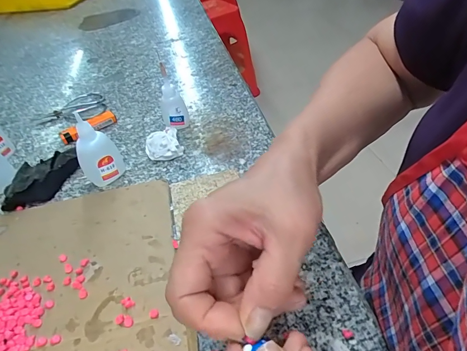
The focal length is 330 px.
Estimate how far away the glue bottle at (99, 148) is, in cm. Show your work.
Opposite edges: (73, 112), (114, 180)
True size parallel to the image plane ≈ 9.1 cm
Apparent size = √((114 − 73)² + (180 − 112)²) = 79 px
Distance from the camera = focal length × true size / apparent size = 330 × 9.1 / 79 = 38.0 cm
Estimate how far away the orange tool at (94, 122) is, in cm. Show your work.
Opposite edges: (61, 139), (114, 114)
True size parallel to the image plane ≈ 8.6 cm
Apparent size = √((114 − 61)² + (139 − 114)²) = 59 px
Distance from the camera = focal length × true size / apparent size = 330 × 8.6 / 59 = 48.1 cm
